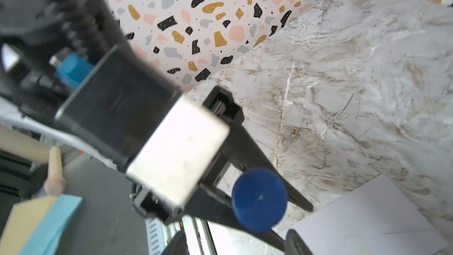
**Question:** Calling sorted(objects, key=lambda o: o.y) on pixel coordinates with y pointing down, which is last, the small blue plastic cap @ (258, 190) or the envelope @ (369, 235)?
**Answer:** the envelope

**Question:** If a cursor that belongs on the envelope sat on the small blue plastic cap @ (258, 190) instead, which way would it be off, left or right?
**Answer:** left

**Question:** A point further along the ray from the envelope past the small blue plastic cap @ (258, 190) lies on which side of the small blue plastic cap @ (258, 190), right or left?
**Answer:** left

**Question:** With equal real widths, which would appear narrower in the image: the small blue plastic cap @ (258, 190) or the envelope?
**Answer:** the envelope

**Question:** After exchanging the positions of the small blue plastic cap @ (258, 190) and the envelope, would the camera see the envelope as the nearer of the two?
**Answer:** yes

